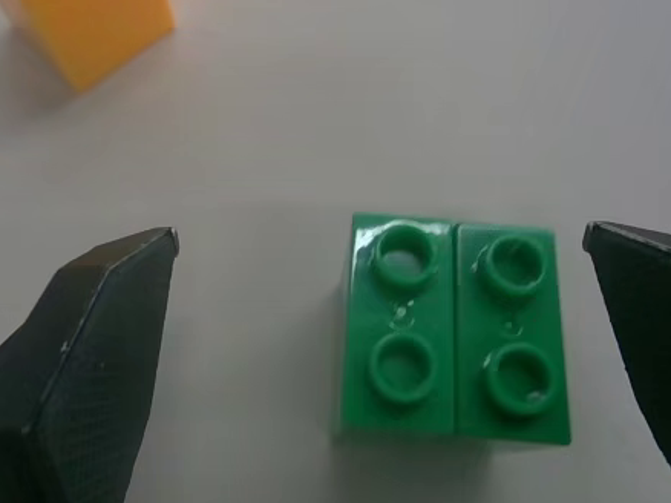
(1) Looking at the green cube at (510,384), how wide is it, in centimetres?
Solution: Roughly 1.6 centimetres.
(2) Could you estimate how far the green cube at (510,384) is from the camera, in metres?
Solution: Roughly 0.087 metres.
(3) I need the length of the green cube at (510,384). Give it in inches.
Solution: Roughly 1.2 inches.
